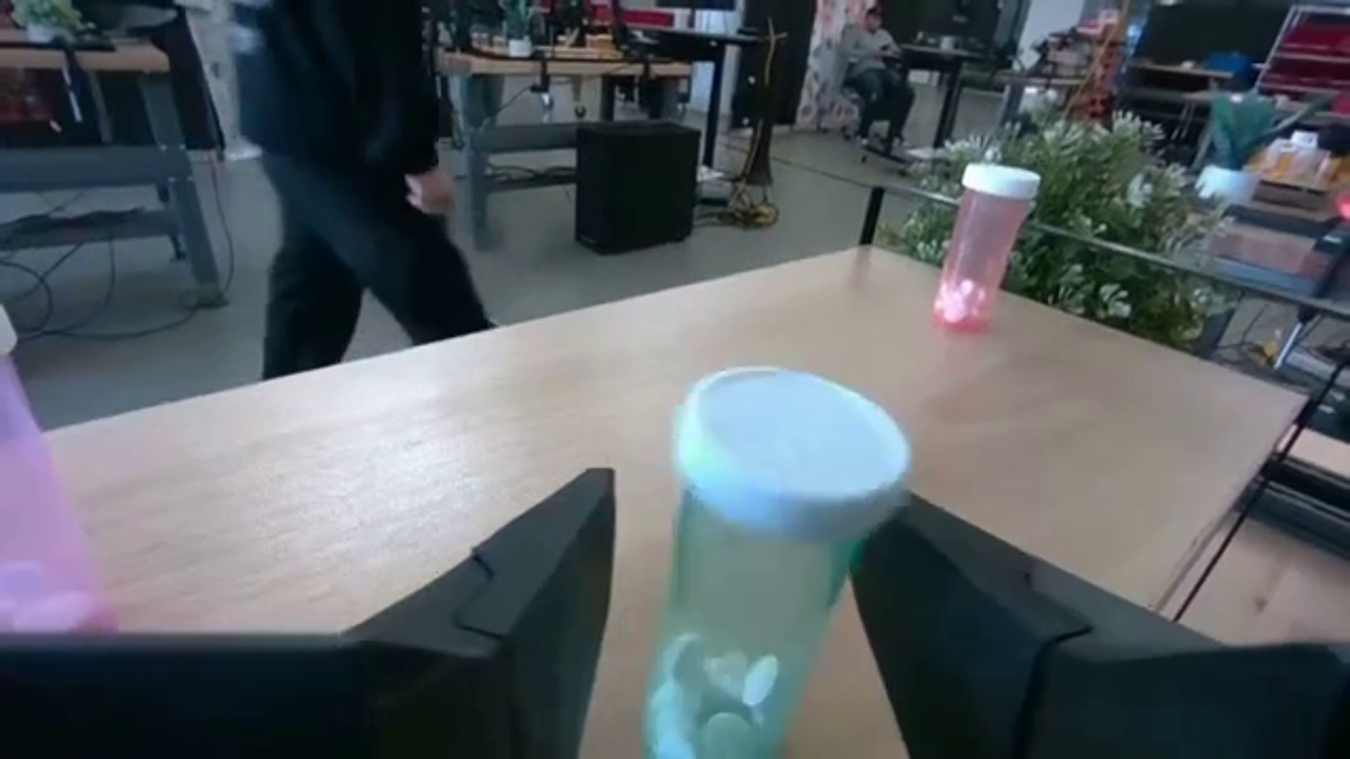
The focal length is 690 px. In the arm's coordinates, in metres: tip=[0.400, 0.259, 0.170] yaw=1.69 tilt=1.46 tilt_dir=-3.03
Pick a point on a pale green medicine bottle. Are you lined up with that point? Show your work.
Pale green medicine bottle: pixel (794, 485)
Where the gripper would land if it went straight down: (719, 651)
Error right in the image: about 0.001 m
Error up in the image: about -0.023 m, after correcting for the viewing angle (in raw pixels, the point is above the landing spot)
Image right, in the arm's axes = (cos(yaw), sin(yaw)) = (cos(1.69), sin(1.69)) = (-0.119, 0.993)
Image up, in the arm's axes = (-sin(yaw), cos(yaw)) = (-0.993, -0.119)
Move = error right * image right + error up * image up = 0.001 * (-0.119, 0.993) + (-0.023) * (-0.993, -0.119) = (0.023, 0.004) m
Target = tip + move = (0.400, 0.259) + (0.023, 0.004) = (0.423, 0.263) m
Distance to move = sqrt(0.023^2 + 0.004^2) = 0.023 m
Lined up (within 0.02 m)? 0.023 >= 0.02, so no
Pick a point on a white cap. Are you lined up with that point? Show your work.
White cap: pixel (832, 460)
Where the gripper would land if it went straight down: (719, 651)
Error right in the image: about 0.007 m
Error up in the image: about -0.019 m, after correcting for the viewing angle (in raw pixels, the point is above the landing spot)
Image right, in the arm's axes = (cos(yaw), sin(yaw)) = (cos(1.69), sin(1.69)) = (-0.119, 0.993)
Image up, in the arm's axes = (-sin(yaw), cos(yaw)) = (-0.993, -0.119)
Move = error right * image right + error up * image up = 0.007 * (-0.119, 0.993) + (-0.019) * (-0.993, -0.119) = (0.018, 0.009) m
Target = tip + move = (0.400, 0.259) + (0.018, 0.009) = (0.418, 0.268) m
Distance to move = sqrt(0.018^2 + 0.009^2) = 0.02012 m
Lined up (within 0.02 m)? 0.02012 >= 0.02, so no
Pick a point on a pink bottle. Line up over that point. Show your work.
Pink bottle: pixel (1000, 188)
Where the gripper would land if it went straight down: (719, 651)
Error right in the image: about 0.106 m
Error up in the image: about 0.169 m
Image right, in the arm's axes = (cos(yaw), sin(yaw)) = (cos(1.69), sin(1.69)) = (-0.119, 0.993)
Image up, in the arm's axes = (-sin(yaw), cos(yaw)) = (-0.993, -0.119)
Move = error right * image right + error up * image up = 0.106 * (-0.119, 0.993) + 0.169 * (-0.993, -0.119) = (-0.180, 0.085) m
Target = tip + move = (0.400, 0.259) + (-0.180, 0.085) = (0.220, 0.344) m
Distance to move = sqrt((-0.180)^2 + 0.085^2) = 0.199 m
Lined up before moving (within 0.02 m)? 0.199 >= 0.02, so no
